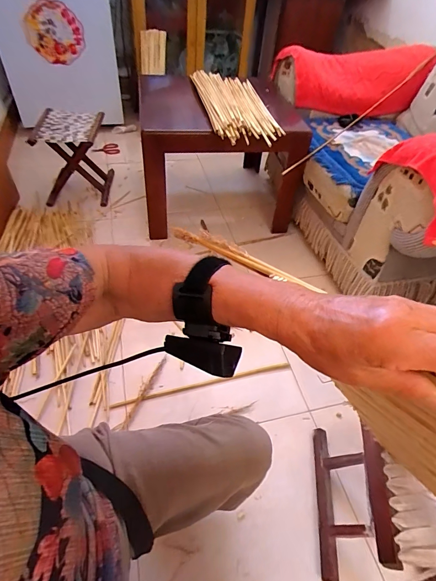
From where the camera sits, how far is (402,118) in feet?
4.504

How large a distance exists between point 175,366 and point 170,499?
1.704 ft

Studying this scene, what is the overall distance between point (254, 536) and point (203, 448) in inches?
16.22

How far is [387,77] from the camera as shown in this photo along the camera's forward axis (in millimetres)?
1334

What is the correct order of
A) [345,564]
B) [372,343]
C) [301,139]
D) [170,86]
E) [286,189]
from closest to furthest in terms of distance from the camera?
1. [372,343]
2. [345,564]
3. [301,139]
4. [286,189]
5. [170,86]

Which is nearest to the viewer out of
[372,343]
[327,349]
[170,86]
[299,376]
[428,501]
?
[372,343]

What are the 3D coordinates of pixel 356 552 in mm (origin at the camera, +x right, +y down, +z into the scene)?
(281, 530, 683)

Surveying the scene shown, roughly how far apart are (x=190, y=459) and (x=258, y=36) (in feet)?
6.457

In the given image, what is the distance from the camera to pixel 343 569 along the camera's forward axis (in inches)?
26.91

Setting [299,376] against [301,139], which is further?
[301,139]

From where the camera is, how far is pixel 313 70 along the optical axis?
49.72 inches

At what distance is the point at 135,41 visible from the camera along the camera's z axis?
2201 mm

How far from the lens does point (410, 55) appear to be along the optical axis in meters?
1.300

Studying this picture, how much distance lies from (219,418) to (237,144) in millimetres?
857

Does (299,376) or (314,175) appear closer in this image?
(299,376)

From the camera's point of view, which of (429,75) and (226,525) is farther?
(429,75)

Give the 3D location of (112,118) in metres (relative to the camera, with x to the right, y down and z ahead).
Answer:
(-0.632, -1.031, 2.016)

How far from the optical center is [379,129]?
1302 millimetres

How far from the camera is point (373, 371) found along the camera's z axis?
210mm

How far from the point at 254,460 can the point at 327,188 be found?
914mm

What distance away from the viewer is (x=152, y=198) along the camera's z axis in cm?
118.3

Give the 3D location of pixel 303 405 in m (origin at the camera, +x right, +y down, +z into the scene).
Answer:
(0.241, 0.325, 0.947)

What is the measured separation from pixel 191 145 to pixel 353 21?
1306 millimetres
